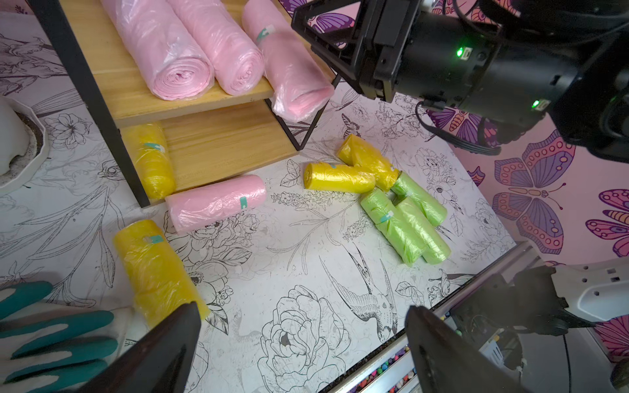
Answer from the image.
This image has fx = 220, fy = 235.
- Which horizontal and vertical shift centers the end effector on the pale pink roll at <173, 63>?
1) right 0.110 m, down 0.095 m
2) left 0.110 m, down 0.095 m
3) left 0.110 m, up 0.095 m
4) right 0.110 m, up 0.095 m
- 3)
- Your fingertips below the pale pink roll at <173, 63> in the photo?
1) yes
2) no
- 1)
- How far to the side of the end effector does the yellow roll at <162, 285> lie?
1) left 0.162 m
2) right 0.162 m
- 1)
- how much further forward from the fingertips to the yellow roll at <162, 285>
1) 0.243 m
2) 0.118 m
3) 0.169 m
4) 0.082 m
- 2)
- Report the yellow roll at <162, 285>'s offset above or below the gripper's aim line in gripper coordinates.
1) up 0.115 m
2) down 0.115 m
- 2)
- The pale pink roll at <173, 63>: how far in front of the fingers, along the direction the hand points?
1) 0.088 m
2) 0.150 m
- 2)
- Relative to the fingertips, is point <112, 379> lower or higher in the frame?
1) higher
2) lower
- 2)
